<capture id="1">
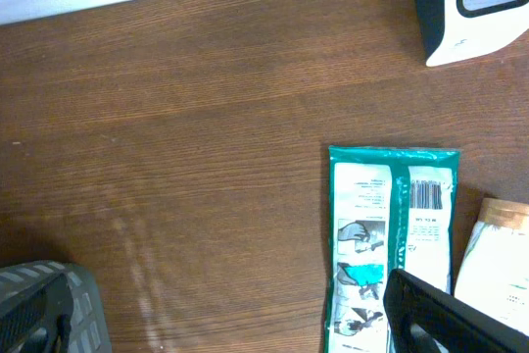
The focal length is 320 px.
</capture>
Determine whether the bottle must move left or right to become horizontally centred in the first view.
left

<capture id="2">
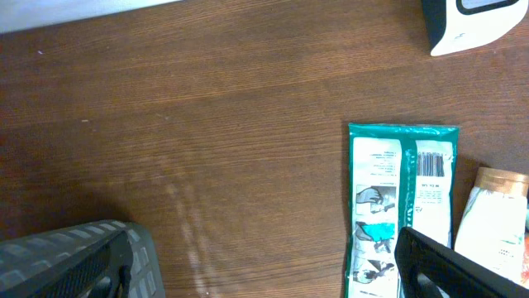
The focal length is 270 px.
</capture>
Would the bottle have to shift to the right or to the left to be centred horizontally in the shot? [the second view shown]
left

